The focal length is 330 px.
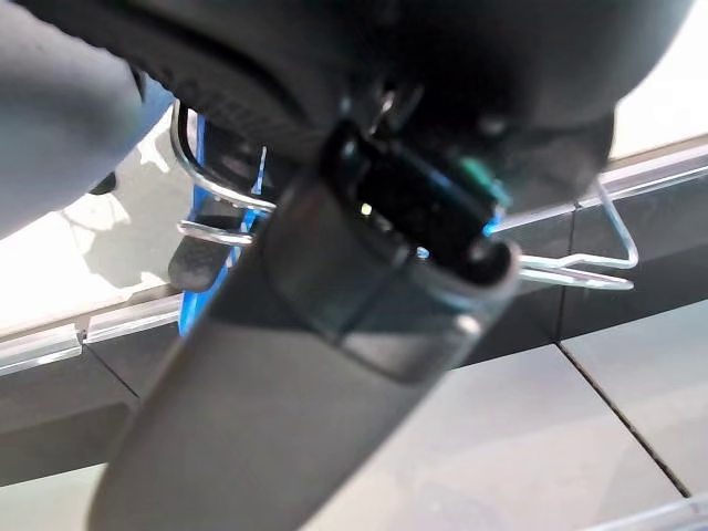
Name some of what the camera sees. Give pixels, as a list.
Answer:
- wire handle (218, 233)

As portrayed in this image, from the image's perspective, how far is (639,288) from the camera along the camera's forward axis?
22.08 inches

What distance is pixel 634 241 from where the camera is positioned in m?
0.51

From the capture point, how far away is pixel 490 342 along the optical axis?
59.1cm
